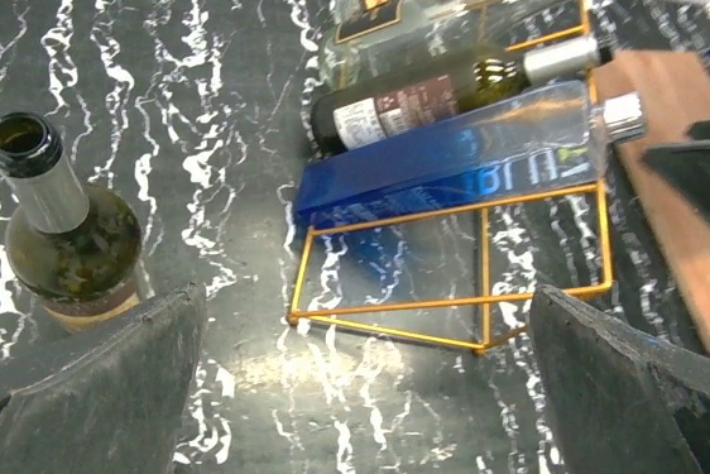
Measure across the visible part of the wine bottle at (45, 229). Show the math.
Physical size ≈ 6.1 cm
Opposite edges: (11, 262), (93, 185)
Size in the image = √((93 − 11)² + (262 − 185)²) = 112 px
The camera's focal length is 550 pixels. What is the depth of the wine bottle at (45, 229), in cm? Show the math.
Depth = focal length × physical size ÷ size in the image = 550 × 6.1 ÷ 112 = 30.0 cm
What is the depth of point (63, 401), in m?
0.081
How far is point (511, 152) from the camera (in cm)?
40.4
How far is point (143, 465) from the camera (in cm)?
11.0
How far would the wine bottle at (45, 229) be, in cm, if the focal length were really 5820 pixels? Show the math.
Depth = focal length × physical size ÷ size in the image = 5820 × 6.1 ÷ 112 = 317.0 cm
